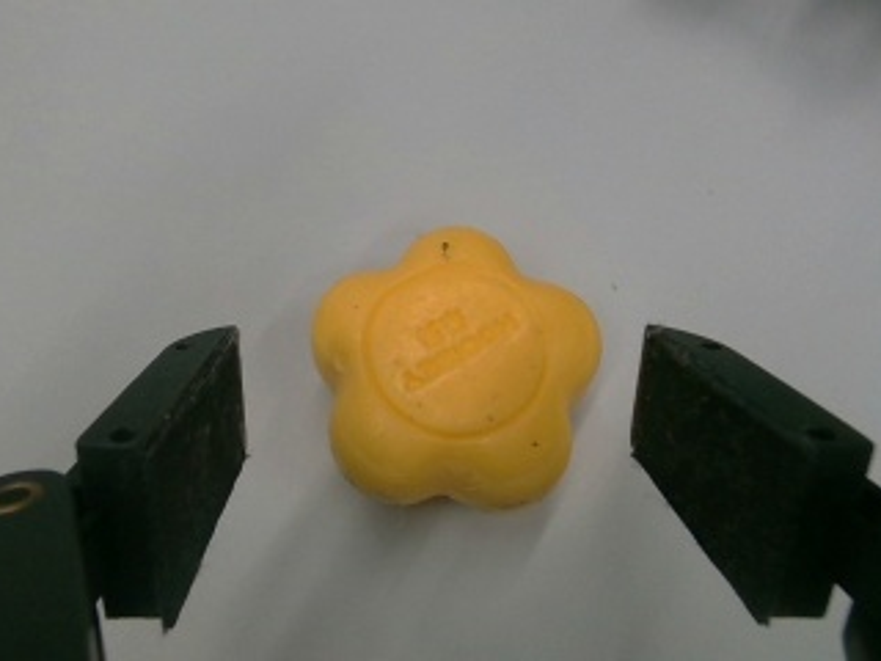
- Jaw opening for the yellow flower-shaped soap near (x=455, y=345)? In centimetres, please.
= 5.9
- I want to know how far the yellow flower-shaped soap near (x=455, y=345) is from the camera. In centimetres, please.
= 12.4
